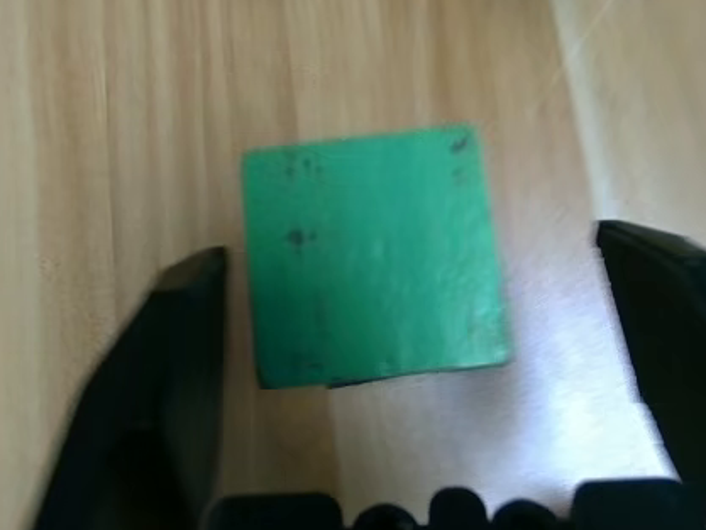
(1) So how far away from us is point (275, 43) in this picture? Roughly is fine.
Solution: 21 centimetres
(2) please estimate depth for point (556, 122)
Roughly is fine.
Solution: 20 centimetres
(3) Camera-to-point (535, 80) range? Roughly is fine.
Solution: 20 centimetres
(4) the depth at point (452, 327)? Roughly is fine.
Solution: 12 centimetres
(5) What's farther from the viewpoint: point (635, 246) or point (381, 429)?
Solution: point (381, 429)
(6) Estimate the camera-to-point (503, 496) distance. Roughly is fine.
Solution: 18 centimetres
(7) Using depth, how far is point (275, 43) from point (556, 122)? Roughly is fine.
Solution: 9 centimetres
